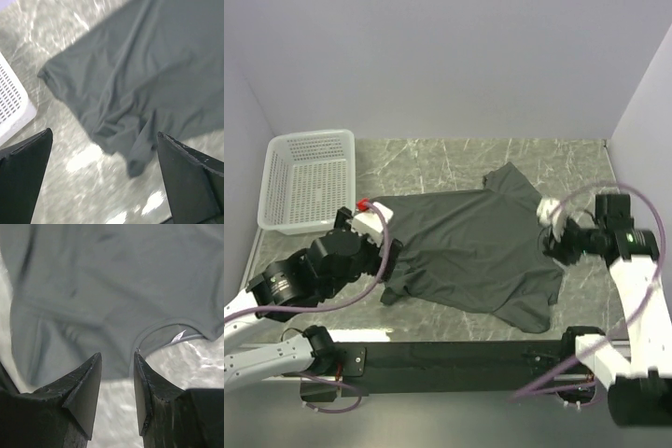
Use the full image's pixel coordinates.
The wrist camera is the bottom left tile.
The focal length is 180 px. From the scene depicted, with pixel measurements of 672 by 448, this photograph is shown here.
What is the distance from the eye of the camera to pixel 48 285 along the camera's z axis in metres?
0.31

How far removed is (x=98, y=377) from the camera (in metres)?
0.14

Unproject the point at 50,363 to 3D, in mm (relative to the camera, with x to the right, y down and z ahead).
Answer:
(-105, 47, 319)

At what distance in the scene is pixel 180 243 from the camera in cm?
32.1

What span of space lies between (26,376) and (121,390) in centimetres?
16.6

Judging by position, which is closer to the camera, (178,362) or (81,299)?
(81,299)

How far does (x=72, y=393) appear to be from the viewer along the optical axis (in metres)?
0.07

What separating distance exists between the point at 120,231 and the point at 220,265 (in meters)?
0.20

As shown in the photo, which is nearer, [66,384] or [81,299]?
[66,384]

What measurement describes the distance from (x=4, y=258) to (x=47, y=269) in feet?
0.21

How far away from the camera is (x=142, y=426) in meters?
0.09

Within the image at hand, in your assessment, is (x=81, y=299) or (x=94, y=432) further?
(x=94, y=432)

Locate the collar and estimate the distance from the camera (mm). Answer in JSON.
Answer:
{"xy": [166, 333], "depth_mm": 335}

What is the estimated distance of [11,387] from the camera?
0.31 meters

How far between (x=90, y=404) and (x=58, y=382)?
0.03 metres

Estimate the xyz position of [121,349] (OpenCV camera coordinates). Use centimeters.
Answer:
(1.7, 2.5, 32.9)

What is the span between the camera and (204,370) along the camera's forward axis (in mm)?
350

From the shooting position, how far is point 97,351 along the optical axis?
325 mm
